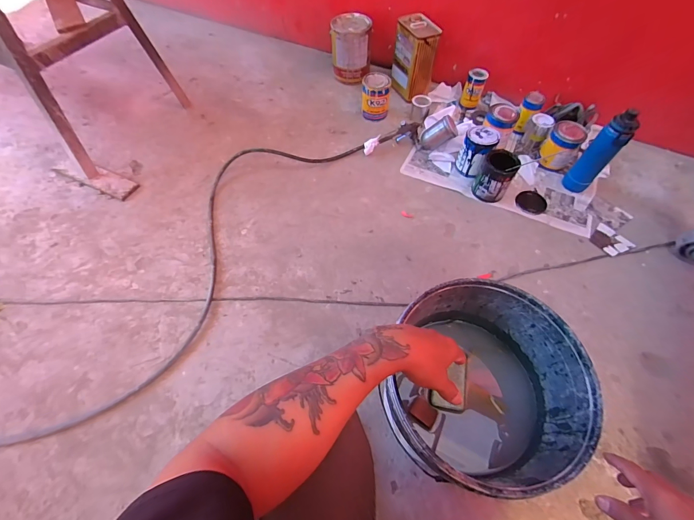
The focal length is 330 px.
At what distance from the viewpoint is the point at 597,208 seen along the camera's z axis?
106.2 cm

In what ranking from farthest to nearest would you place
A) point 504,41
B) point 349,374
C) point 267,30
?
point 267,30, point 504,41, point 349,374

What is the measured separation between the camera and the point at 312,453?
0.290 metres

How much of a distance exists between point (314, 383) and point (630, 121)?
1.096 m

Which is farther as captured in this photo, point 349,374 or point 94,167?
point 94,167

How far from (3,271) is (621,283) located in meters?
1.779

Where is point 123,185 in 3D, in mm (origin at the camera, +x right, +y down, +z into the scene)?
(-745, -248, 1099)

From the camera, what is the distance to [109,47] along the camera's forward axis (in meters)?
1.585

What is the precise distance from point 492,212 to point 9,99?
1.954 metres

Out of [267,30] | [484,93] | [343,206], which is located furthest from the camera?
[267,30]

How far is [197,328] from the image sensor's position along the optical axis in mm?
849

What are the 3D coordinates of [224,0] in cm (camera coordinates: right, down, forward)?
(-58.9, -124.8, 158.5)

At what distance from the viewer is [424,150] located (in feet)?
3.908

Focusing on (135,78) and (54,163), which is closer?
(54,163)

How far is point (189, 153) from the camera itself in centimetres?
121.0

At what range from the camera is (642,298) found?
0.923m

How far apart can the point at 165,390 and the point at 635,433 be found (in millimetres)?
1070

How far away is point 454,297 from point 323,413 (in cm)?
38.5

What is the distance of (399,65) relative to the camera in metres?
1.275

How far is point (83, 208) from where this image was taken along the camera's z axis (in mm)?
1060

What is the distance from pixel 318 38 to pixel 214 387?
1553mm

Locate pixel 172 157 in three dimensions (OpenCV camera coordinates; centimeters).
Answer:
(-63.2, -37.1, 119.3)
